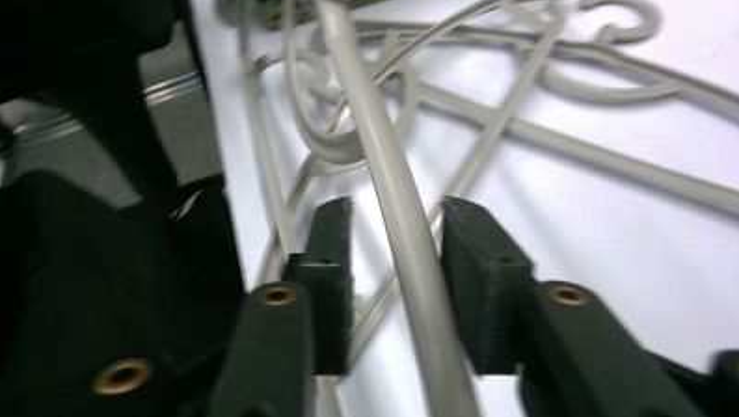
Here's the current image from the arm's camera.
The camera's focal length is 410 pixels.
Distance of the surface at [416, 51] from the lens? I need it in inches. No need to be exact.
Roughly 13 inches.
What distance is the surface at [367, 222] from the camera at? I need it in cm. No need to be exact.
Roughly 26 centimetres.
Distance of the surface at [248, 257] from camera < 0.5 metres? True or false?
true
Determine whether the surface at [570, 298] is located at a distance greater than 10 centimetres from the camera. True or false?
false
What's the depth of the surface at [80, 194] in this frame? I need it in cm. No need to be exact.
Depth: 33 centimetres.
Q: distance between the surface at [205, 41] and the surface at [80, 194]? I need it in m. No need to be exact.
~0.18 metres
